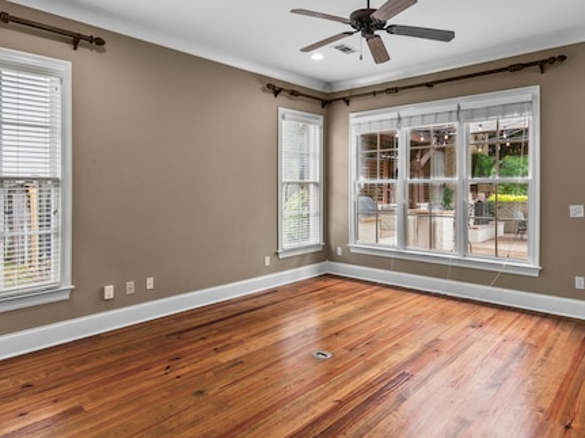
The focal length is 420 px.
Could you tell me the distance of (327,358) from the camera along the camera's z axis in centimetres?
327

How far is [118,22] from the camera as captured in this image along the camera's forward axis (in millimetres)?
3971

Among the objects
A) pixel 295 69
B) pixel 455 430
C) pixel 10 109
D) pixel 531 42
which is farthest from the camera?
pixel 295 69

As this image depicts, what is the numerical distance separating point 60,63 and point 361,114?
363cm

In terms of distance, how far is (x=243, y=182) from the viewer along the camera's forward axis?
517 cm

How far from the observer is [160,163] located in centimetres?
439

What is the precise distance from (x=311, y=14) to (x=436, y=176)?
3150mm

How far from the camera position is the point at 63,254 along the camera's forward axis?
379 cm

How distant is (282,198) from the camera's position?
563 cm

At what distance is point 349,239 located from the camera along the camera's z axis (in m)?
6.12

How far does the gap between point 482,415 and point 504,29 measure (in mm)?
3531

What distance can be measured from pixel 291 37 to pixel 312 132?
6.23 ft

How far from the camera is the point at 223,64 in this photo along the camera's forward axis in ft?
15.9

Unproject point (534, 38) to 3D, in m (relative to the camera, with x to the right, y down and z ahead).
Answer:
(2.56, -1.91, 4.06)

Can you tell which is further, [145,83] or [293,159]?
[293,159]

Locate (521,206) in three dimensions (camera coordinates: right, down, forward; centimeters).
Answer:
(257, -14, 441)

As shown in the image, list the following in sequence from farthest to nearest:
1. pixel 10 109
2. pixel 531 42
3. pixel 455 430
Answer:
pixel 531 42 > pixel 10 109 > pixel 455 430

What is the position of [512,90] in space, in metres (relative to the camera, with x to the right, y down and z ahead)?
(2.45, -1.43, 4.32)

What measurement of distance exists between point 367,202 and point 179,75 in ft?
9.81

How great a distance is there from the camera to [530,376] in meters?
2.84

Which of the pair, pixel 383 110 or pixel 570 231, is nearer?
pixel 570 231

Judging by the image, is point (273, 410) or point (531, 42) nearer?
point (273, 410)

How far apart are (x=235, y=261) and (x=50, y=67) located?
2.68m
